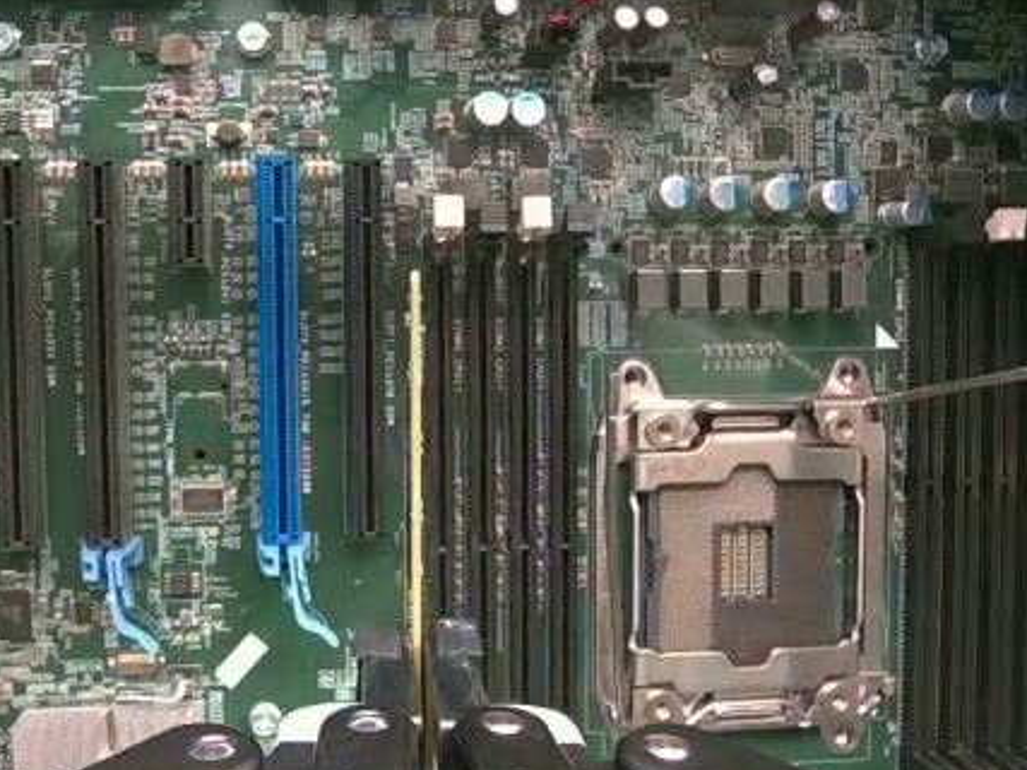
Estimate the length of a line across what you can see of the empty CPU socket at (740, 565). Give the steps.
Physical span ≈ 8.4 cm
Opposite edges: (739, 729), (743, 401)
Span in pixels = √((743 − 739)² + (729 − 401)²) = 328 px
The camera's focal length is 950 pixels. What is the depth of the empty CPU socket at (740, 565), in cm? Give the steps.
Distance from the camera = focal length × physical span / span in pixels = 950 × 8.4 / 328 = 24.3 cm
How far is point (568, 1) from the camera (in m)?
0.232
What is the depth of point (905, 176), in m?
0.241
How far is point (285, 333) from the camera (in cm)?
22.5
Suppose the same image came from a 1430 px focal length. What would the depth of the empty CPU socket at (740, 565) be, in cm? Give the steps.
Distance from the camera = focal length × physical span / span in pixels = 1430 × 8.4 / 328 = 36.6 cm
